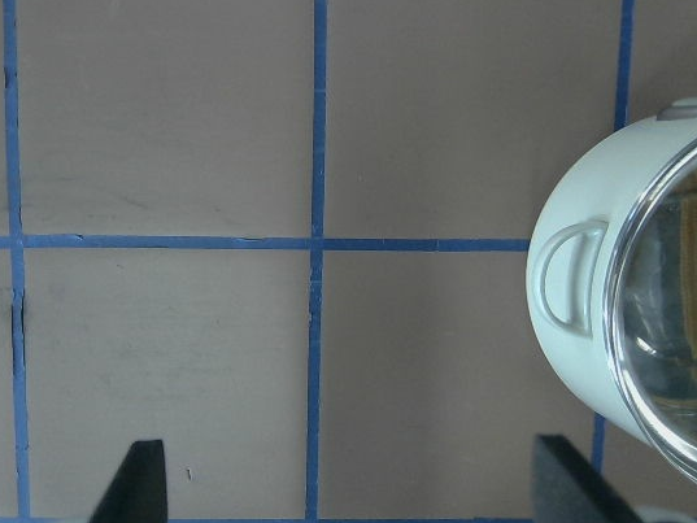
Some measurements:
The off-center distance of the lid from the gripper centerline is 26.4 centimeters right.
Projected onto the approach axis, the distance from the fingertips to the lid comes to 29.8 centimeters.
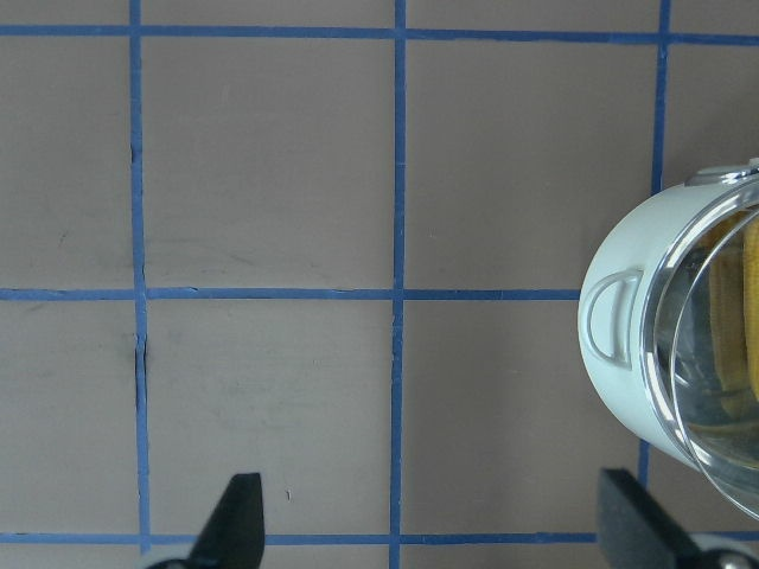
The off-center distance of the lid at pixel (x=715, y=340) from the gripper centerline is 28.3 centimeters right.
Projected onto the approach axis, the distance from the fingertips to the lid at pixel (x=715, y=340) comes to 32.4 centimeters.
